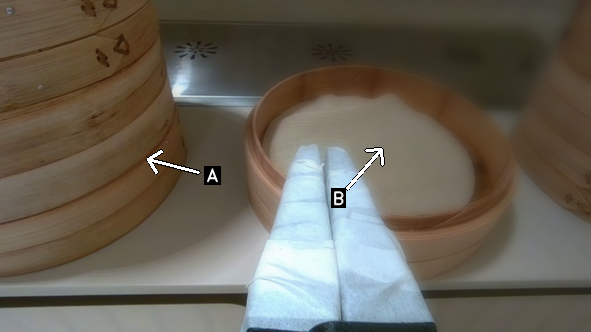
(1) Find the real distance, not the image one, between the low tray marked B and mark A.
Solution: approx. 24.8 cm
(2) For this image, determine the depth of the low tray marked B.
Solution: approx. 38.9 cm
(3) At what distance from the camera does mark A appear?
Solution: approx. 33.0 cm
